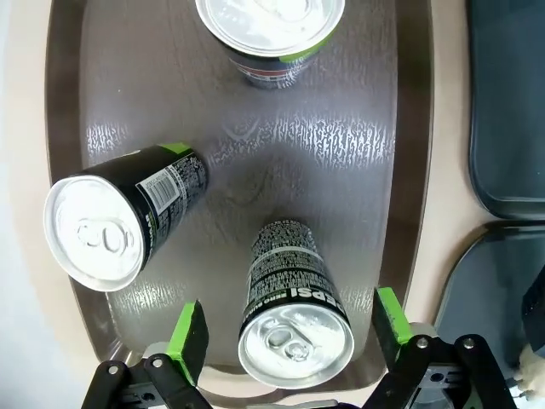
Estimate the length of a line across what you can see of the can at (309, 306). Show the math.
Actual size ≈ 4.6 cm
Opposite edges: (247, 298), (345, 312)
Apparent size = √((345 − 247)² + (312 − 298)²) = 99 px
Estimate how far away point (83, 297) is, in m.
0.239
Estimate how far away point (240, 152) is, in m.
0.217
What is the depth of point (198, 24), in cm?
18.5
